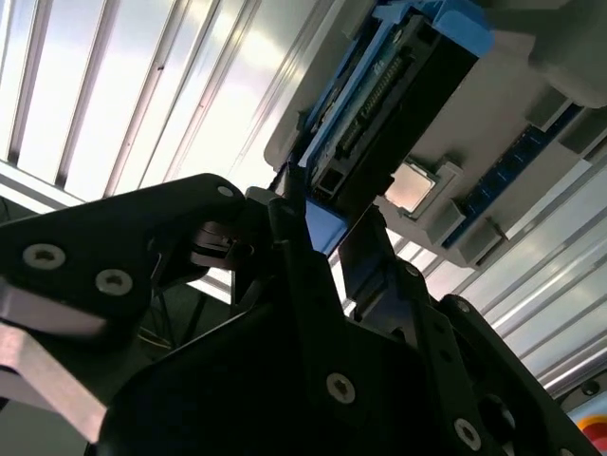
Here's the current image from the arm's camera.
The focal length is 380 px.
(1) Say the depth of the disk at [397, 85].
[a] 12.1 centimeters
[b] 7.1 centimeters
Solution: a
(2) In this picture, how far from the camera is point [461, 34]?
[a] 10.4 centimeters
[b] 5.4 centimeters
Solution: a
(3) Estimate the distance between the camera and point [112, 238].
[a] 4.3 centimeters
[b] 7.8 centimeters
[c] 2.4 centimeters
Solution: b
(4) Which has the larger distance to the camera, point [270, 234] or point [186, 309]?
[a] point [270, 234]
[b] point [186, 309]
Solution: b
(5) Kindly provide the distance between point [270, 234] and the disk at [397, 85].
[a] 6.3 centimeters
[b] 4.1 centimeters
[c] 2.7 centimeters
[d] 9.7 centimeters
Solution: a
(6) Point [74, 42] vs point [351, 215]: how much deeper into the scene is the first?
[a] 12.3 centimeters
[b] 20.6 centimeters
Solution: a
